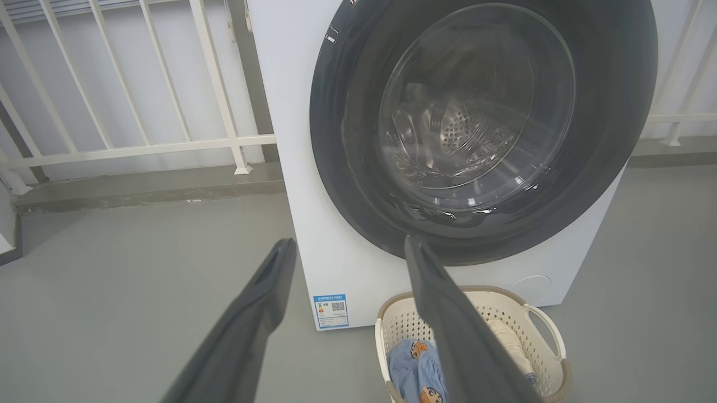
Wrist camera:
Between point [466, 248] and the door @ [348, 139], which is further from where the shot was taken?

Point [466, 248]

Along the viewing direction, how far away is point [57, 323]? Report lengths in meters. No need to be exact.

0.69 m

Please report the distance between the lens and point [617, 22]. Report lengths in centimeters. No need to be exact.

33 cm

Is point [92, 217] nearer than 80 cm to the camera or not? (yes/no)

No

